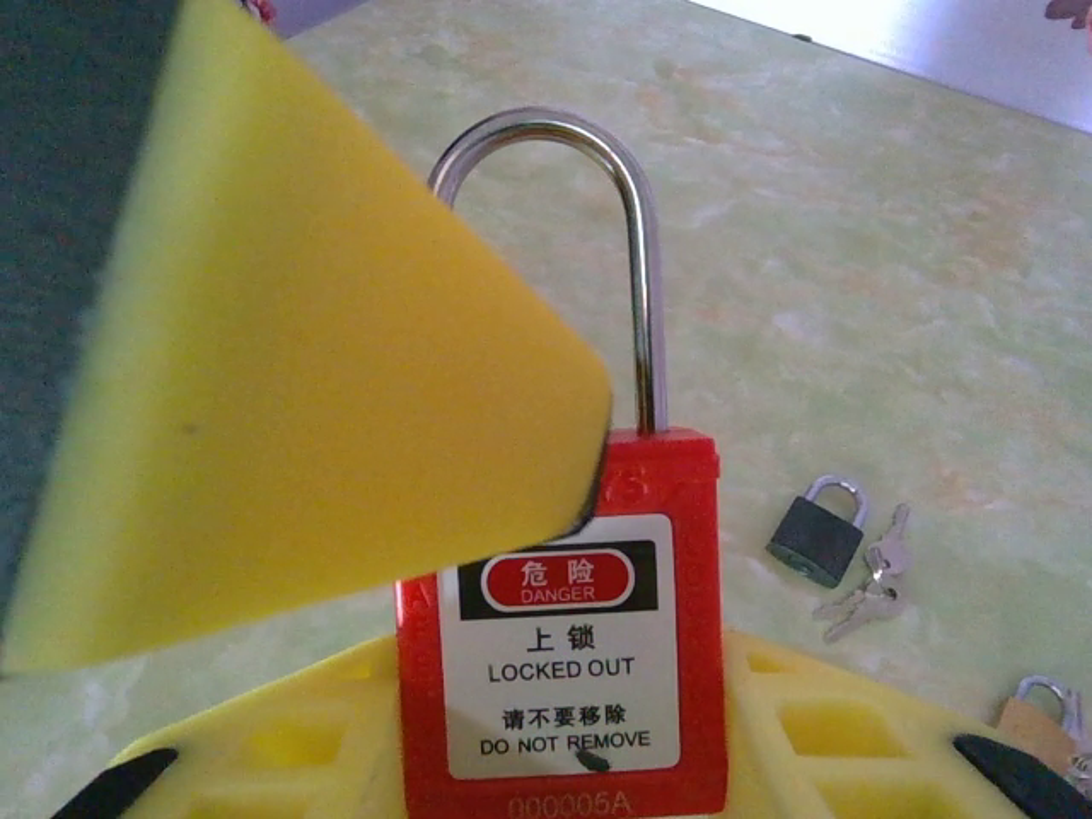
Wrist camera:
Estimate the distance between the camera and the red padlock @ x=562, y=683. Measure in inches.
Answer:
2.9
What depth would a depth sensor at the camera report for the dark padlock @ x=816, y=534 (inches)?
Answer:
11.1
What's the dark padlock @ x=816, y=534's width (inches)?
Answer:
1.2
